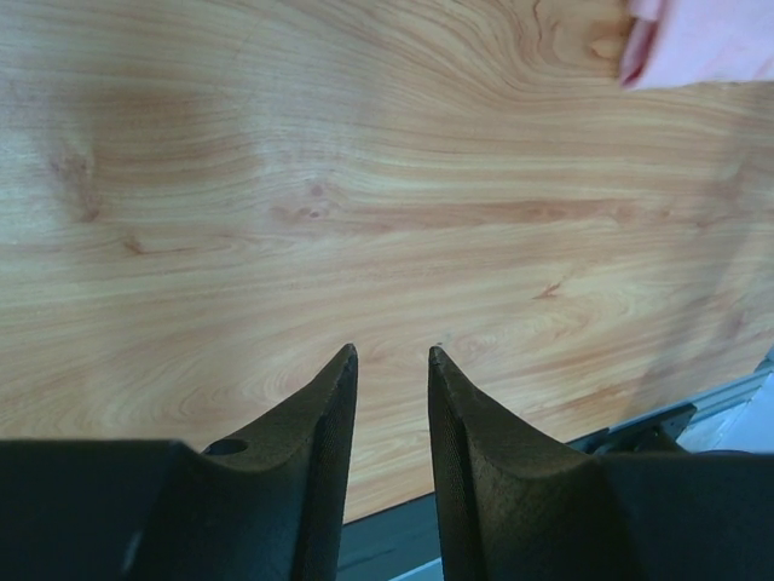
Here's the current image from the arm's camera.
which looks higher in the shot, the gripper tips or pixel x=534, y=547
the gripper tips

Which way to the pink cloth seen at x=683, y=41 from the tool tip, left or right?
right

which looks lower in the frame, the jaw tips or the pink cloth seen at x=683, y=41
the jaw tips

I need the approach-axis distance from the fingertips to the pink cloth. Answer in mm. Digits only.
183

